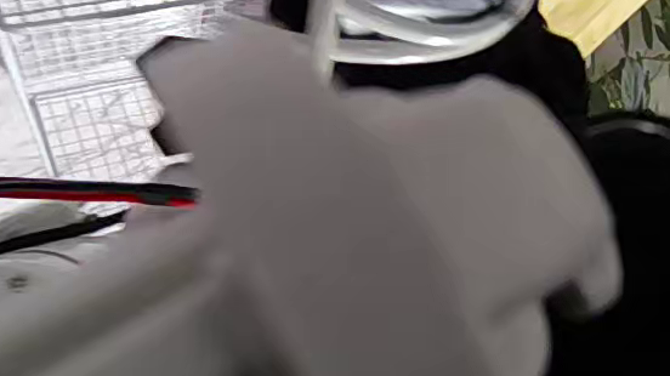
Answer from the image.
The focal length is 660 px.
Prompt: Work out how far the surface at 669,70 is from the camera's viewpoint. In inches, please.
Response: 31

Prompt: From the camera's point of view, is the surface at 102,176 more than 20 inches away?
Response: Yes.

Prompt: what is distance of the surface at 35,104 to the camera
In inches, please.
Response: 26

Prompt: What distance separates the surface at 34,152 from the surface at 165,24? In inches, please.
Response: 9

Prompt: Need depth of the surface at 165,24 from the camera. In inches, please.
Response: 24

